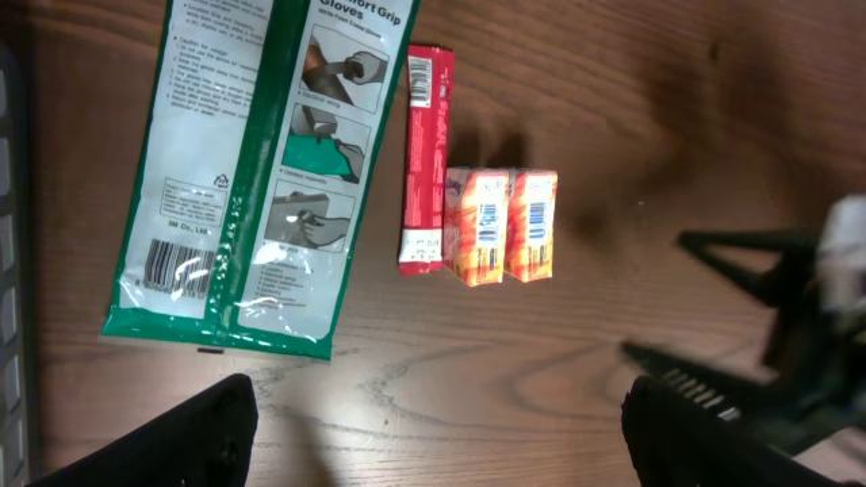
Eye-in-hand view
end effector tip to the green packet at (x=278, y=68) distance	23 cm.
